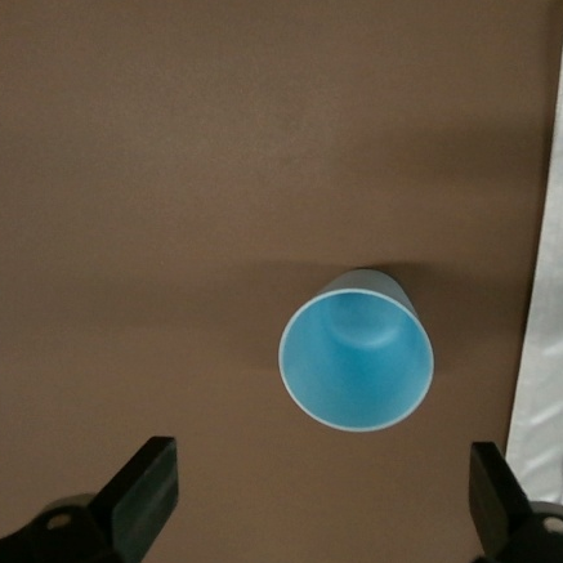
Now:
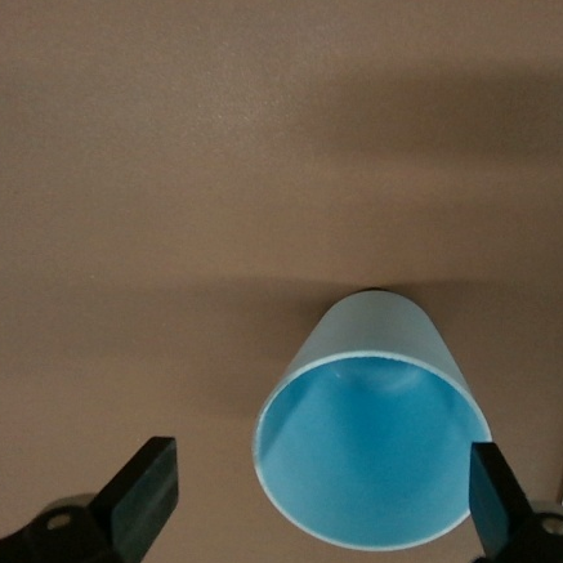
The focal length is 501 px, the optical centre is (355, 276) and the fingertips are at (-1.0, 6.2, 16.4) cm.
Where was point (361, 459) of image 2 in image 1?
[351, 385]
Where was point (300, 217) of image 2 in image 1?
[309, 217]
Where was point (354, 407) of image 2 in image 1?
[347, 353]
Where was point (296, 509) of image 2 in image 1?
[308, 405]
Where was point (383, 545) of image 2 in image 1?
[364, 427]
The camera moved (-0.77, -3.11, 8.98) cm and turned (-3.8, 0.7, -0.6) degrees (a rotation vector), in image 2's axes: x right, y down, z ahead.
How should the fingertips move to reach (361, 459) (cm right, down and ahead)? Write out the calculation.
Same point in image 1: (351, 385)
Lens distortion: small
Corrected for the turn = (351, 385) rotated by (3.8, -0.7, 0.6) degrees = (344, 351)
Shift in y = 351 - 459 = -108 px
Pixels from centre = 351 - 276 = 75 px
Depth = (focal length * move down - pixels from centre * move ahead) / shift = (501 * (-3.11) - 75 * 8.98) / (-108) = (-1558.11 - 673.5) / (-108) = -2231.61 / (-108) = 20.7 cm
Right of the camera = (x - centre x) * depth / focal length = (361 - 355) * 20.7 / 501 = 0.2 cm
Down from the camera = (y - centre y) * depth / focal length = (459 - 276) * 20.7 / 501 = 7.6 cm
From the fingertips = (right, down, depth) - fingertips = (0.2, 7.6, 20.7) - (-1.0, 6.2, 16.4) = (1.2, 1.4, 4.3) cm
Between the fingers? no
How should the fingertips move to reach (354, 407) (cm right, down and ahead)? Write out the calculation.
Same point in image 1: (347, 353)
Lens distortion: small
Corrected for the turn = (347, 353) rotated by (3.8, -0.7, 0.6) degrees = (340, 319)
Shift in y = 319 - 407 = -88 px
Pixels from centre = 319 - 276 = 43 px
Depth = (focal length * move down - pixels from centre * move ahead) / shift = (501 * (-3.11) - 43 * 8.98) / (-88) = (-1558.11 - 386.14) / (-88) = -1944.25 / (-88) = 22.1 cm
Right of the camera = (x - centre x) * depth / focal length = (354 - 355) * 22.1 / 501 = 0.0 cm
Down from the camera = (y - centre y) * depth / focal length = (407 - 276) * 22.1 / 501 = 5.8 cm
From the fingertips = (right, down, depth) - fingertips = (0.0, 5.8, 22.1) - (-1.0, 6.2, 16.4) = (1.0, -0.4, 5.7) cm
Between the fingers? no
